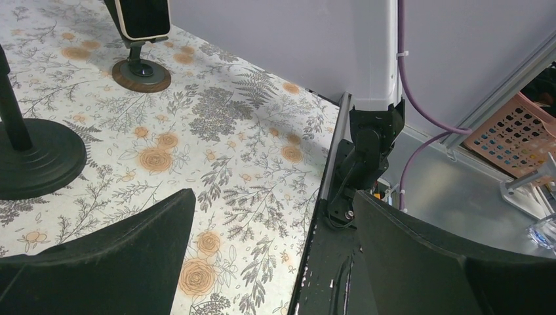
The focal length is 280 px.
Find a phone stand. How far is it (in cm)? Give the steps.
Location: (139, 75)
Edge pixels: (124, 60), (170, 77)
Apparent size = sqrt((170 - 124)**2 + (77 - 60)**2) = 49 px
Real size ~ 8.1 cm
Distance from the camera = focal length * real size / apparent size = 280 * 8.1 / 49 = 46.3 cm
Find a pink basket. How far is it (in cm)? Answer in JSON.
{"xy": [512, 140], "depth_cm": 68.5}
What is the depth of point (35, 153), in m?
0.31
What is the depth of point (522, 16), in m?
0.55
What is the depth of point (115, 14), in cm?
40.2
